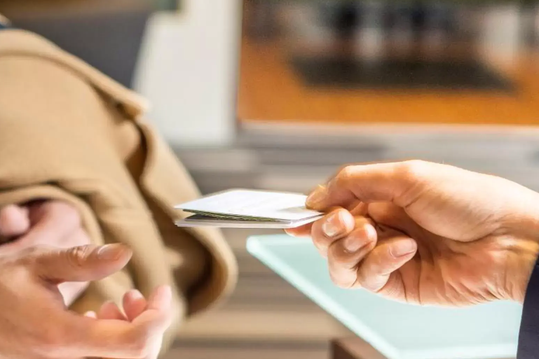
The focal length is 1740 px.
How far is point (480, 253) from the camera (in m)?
1.019
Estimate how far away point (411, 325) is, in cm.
118.3
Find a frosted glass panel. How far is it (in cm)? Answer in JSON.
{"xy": [394, 316], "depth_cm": 120.1}
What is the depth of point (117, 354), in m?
0.907
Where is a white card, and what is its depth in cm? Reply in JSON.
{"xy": [253, 206], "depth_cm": 97.9}
